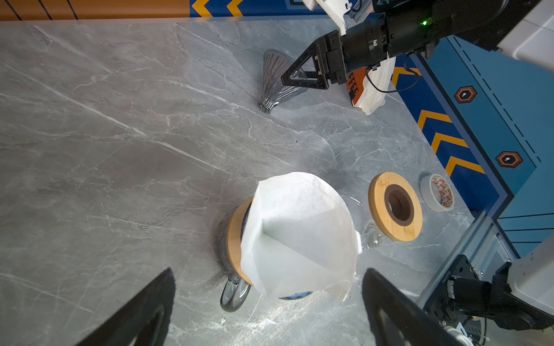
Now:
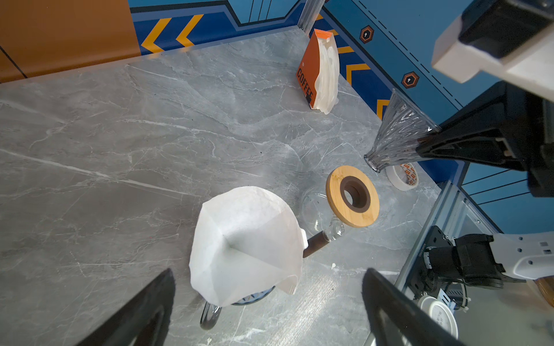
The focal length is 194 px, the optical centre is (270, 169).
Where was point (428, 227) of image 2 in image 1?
[456, 255]
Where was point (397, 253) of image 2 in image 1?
[419, 275]
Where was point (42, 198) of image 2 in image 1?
[80, 144]
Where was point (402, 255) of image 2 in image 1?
[424, 278]
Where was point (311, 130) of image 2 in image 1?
[350, 128]
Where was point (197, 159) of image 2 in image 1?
[233, 135]
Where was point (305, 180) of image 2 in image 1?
[337, 179]
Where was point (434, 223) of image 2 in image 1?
[462, 252]
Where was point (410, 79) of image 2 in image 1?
[466, 93]
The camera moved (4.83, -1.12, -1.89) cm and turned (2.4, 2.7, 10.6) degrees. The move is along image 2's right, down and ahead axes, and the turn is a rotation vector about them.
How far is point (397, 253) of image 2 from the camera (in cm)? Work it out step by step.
Same point in image 1: (419, 275)
Lens distortion: small, but non-square pixels can throw off triangulation
Estimated depth ~ 45.8 cm
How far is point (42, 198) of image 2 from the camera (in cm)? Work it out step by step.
Same point in image 1: (80, 144)
Lens distortion: small
With the camera's turn undone = (80, 144) rotated by (-2.4, -2.7, -10.6) degrees = (61, 189)
Disparity in x = 61 - 42 = 19 px
Pixels from centre = 61 - 270 = -209 px
Depth = (focal length * move right - pixels from centre * move ahead) / disparity = (194 * 4.83 - (-209) * (-1.89)) / 19 = (937.02 - 395.01) / 19 = 542.01 / 19 = 28.5 cm
